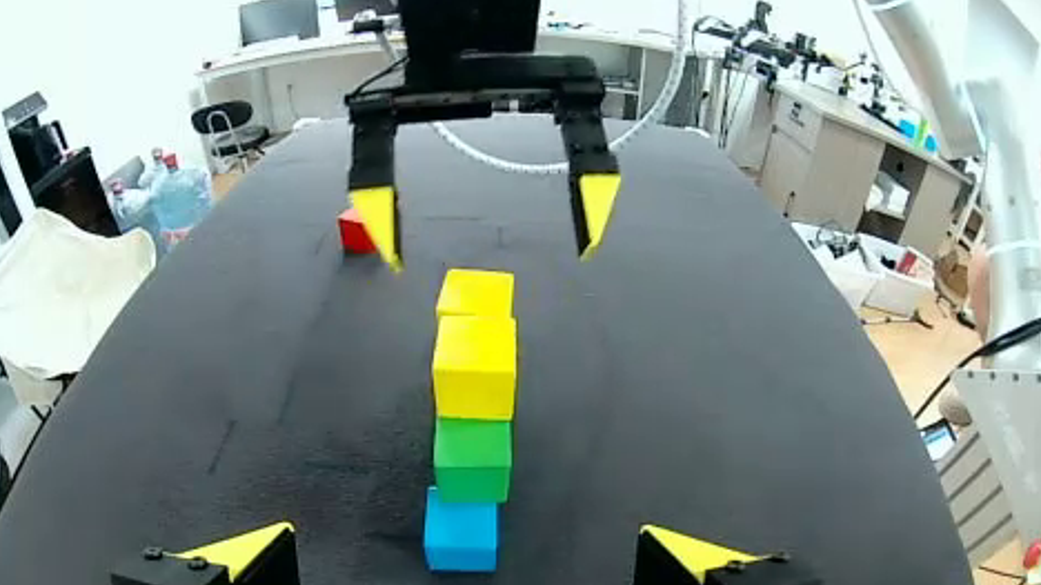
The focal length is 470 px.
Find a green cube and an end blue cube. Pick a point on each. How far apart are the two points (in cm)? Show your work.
Green cube: at (470, 450), depth ≈ 18.4 cm
End blue cube: at (459, 530), depth ≈ 18.8 cm
Offset across the image ≈ 3.6 cm
Depth offset = 18.8 − 18.4 = 0.4 cm
Total distance = √(offset across the image² + depth offset²) = √(3.6² + 0.4²) = 3.6 cm
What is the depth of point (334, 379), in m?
0.291
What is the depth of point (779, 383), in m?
0.276
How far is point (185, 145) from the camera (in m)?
2.266
